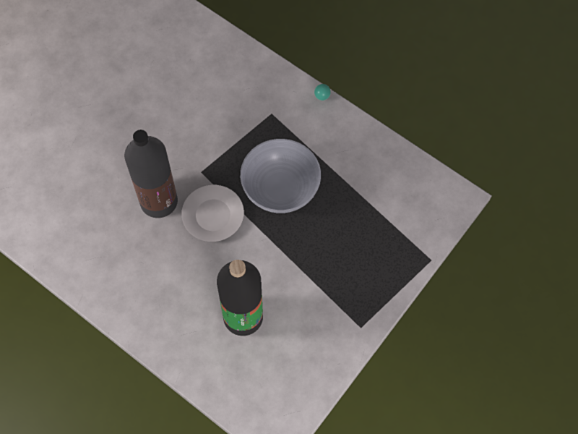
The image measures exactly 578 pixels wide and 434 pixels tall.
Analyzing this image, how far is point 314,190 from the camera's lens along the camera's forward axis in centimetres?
209.3

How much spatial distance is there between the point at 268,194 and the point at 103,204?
0.382m

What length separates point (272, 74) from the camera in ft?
7.447

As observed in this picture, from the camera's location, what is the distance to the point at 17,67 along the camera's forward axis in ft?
7.450

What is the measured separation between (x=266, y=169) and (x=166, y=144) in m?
0.249

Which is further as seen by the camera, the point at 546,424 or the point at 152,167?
the point at 546,424

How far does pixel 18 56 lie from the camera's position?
2.283 metres

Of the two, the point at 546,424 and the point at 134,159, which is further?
the point at 546,424

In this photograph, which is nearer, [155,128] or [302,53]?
[155,128]

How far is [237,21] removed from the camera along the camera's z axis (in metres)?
3.474

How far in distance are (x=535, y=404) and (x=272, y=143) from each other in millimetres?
1360

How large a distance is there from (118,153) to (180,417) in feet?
3.430

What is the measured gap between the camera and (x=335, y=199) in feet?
7.005

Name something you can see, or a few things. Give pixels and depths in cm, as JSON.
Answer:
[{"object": "ball", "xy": [322, 92], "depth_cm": 220.9}]

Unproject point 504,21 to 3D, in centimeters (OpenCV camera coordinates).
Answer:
(82.0, -74.3, 348.7)

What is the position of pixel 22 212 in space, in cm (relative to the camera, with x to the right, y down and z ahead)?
(-61.6, -1.1, 211.4)

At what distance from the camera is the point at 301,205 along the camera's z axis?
2.054 m

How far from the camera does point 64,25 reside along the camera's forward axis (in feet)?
7.618
